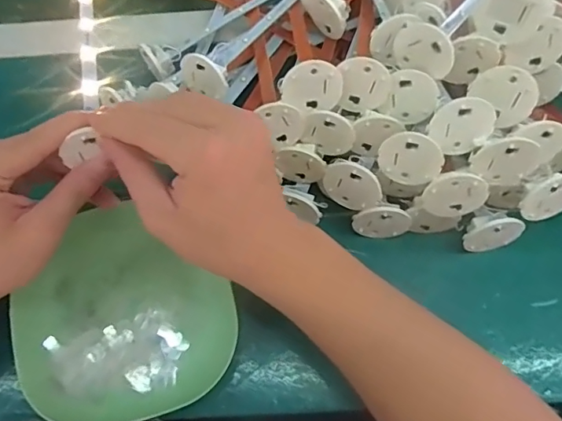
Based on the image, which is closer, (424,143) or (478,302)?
(424,143)

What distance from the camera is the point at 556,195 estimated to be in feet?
1.09

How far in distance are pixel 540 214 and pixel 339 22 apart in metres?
0.19

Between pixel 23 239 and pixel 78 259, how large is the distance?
0.273 feet

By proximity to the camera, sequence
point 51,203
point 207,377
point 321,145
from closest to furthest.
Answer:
point 51,203 < point 207,377 < point 321,145

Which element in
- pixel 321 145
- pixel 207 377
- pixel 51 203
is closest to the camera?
pixel 51 203

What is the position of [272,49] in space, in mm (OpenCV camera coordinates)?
(-8, -130, 411)

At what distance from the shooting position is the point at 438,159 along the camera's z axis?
32.1 cm

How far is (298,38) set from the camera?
0.38m

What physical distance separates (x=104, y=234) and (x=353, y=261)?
183 millimetres

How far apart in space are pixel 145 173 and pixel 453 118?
0.598ft

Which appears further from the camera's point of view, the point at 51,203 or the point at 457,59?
the point at 457,59

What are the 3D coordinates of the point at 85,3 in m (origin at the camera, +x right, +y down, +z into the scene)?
(-0.146, -0.154, 0.368)

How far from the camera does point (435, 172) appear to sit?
12.84 inches

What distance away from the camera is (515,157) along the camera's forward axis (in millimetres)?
312

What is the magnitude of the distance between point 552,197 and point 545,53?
0.09 metres

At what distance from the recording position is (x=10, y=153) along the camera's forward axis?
0.26 meters

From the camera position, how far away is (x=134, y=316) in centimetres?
35.0

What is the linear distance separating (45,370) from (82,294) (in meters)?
0.06

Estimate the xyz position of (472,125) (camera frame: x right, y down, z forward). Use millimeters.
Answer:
(113, -51, 315)

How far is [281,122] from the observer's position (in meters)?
0.33

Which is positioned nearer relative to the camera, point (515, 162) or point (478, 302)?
point (515, 162)

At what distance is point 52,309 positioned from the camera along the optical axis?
0.35 metres
